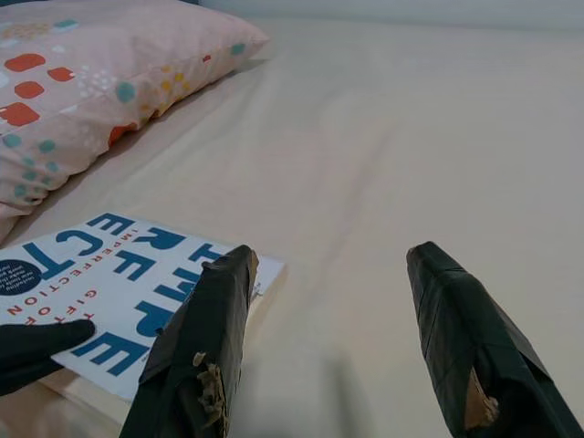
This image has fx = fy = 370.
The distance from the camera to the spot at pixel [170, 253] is 29.6 cm.
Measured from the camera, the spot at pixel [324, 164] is 40.3 cm away.
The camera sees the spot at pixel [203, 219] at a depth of 34.8 cm.
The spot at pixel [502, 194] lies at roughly 33.4 cm from the camera.
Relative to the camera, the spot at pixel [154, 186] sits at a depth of 40.4 cm.
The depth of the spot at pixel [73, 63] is 41.7 cm.
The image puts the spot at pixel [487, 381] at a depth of 6.3 cm.
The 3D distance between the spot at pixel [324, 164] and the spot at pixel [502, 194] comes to 17.3 cm.
